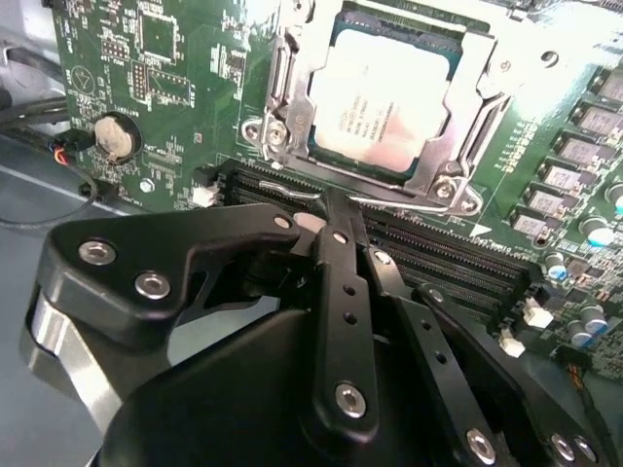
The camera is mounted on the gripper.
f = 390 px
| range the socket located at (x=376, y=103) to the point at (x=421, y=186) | 3.7 cm |
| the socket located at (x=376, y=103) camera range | 13.7 cm |
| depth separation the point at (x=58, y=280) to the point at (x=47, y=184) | 14.5 cm |
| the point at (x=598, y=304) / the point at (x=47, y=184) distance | 27.8 cm |
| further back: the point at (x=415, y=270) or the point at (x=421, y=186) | the point at (x=415, y=270) |
